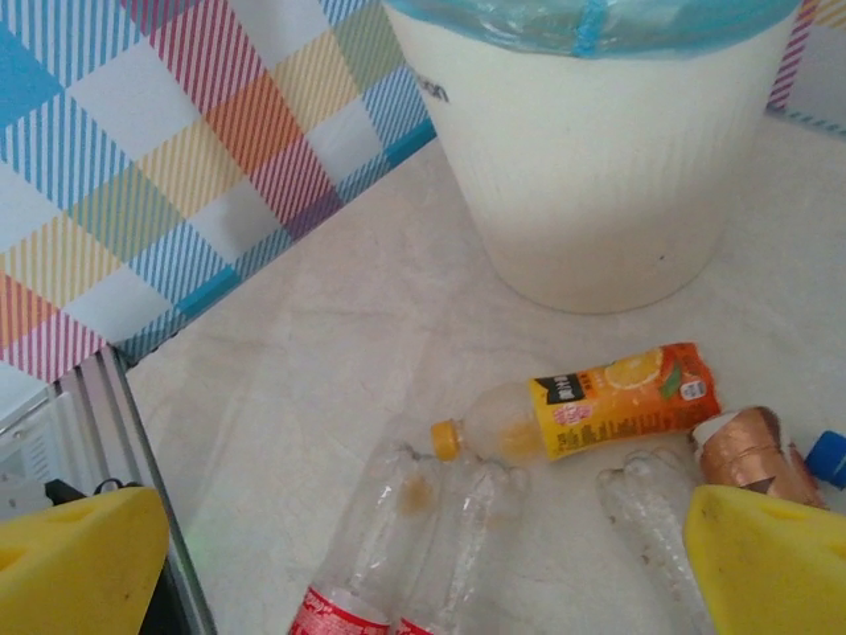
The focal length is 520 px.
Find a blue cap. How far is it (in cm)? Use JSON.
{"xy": [828, 457], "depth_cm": 31.5}
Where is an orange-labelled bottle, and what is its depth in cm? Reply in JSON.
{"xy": [602, 402], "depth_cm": 35.9}
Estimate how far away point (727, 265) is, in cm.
45.0
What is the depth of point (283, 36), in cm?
55.7
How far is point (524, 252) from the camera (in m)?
0.41
